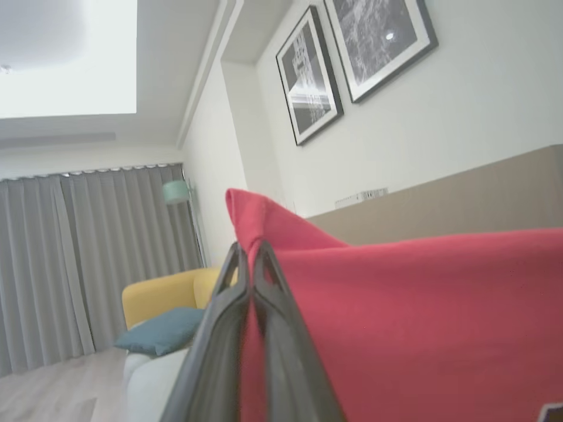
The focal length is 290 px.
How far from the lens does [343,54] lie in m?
1.420

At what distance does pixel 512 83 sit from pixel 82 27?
2363mm

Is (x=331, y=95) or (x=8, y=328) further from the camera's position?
(x=8, y=328)

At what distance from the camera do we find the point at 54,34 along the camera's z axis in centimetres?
177.3

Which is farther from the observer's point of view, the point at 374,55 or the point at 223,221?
the point at 223,221

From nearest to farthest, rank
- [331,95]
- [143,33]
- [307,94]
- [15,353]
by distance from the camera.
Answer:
[331,95] → [307,94] → [143,33] → [15,353]

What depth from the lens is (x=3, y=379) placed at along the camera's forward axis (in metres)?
2.364

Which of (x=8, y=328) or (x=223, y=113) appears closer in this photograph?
(x=223, y=113)

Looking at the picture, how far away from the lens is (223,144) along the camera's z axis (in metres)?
2.310

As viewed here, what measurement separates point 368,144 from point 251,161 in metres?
0.887

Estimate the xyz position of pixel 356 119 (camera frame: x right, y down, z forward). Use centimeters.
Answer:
(35.9, -44.2, 144.7)

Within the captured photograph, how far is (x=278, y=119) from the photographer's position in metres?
2.038

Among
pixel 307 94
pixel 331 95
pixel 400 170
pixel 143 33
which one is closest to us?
pixel 400 170

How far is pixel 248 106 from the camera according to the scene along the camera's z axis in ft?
6.955

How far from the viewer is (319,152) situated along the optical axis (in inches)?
67.10

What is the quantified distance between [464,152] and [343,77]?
0.704 metres

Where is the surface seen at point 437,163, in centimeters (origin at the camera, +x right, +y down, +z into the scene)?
(58.0, -17.5, 113.8)

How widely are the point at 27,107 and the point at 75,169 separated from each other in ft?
3.048

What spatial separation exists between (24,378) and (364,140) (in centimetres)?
351.8

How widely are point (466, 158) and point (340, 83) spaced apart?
73.0 cm

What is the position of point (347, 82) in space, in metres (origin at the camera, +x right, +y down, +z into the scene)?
(0.310, -0.610, 1.426)

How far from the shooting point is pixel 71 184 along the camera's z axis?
10.282 ft

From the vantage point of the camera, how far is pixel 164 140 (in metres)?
3.615
